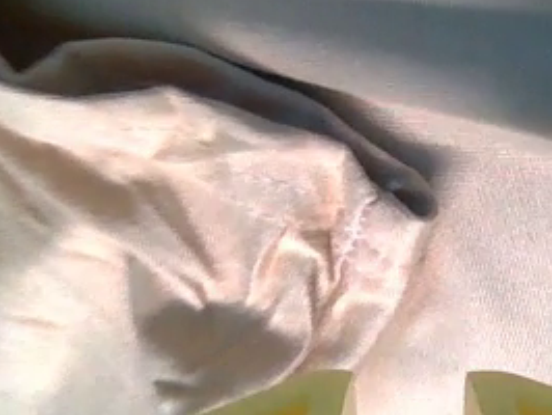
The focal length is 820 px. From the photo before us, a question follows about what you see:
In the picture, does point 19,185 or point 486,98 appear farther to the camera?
point 19,185

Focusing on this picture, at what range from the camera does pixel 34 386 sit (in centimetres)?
18.3

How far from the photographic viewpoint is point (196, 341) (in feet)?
0.50

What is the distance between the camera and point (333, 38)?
0.406 ft

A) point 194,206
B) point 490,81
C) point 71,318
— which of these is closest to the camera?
point 490,81

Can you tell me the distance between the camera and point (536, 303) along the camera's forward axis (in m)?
0.13

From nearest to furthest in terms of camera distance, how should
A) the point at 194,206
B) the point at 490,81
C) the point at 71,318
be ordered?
the point at 490,81 → the point at 194,206 → the point at 71,318

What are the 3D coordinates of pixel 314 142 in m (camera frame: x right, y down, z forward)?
(0.006, -0.010, 0.126)

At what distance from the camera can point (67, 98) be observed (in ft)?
0.43

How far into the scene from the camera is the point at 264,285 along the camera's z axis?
14.2 cm

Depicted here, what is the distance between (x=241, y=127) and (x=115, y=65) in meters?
0.03

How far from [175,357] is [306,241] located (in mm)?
37

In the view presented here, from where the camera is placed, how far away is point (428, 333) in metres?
0.14

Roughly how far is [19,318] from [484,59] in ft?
0.35

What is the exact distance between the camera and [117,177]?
5.68 inches

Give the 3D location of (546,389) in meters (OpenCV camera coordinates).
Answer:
(0.028, 0.019, 0.083)

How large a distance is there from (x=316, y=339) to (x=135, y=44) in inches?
2.29

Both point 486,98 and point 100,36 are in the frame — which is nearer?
point 486,98

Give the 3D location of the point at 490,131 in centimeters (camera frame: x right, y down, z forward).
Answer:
(3.2, -1.1, 11.7)

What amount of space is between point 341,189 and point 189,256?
0.106ft

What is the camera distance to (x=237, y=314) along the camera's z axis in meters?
0.15

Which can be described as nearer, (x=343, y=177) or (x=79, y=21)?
(x=343, y=177)

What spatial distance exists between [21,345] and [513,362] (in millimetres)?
99
